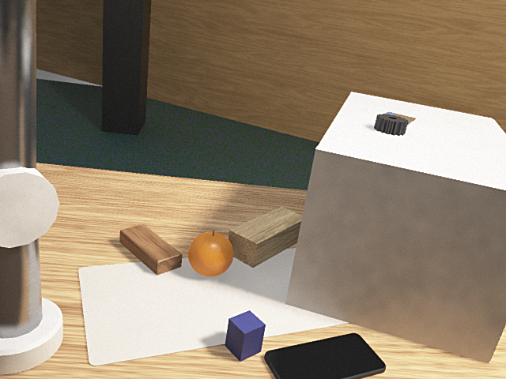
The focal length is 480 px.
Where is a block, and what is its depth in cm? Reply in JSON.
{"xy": [265, 236], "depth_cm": 80.6}
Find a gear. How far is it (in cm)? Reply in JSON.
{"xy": [390, 125], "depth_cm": 73.7}
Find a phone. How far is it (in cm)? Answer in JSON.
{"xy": [326, 359], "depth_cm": 61.1}
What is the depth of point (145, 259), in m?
0.758
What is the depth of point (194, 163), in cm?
327.0
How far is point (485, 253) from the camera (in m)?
0.605
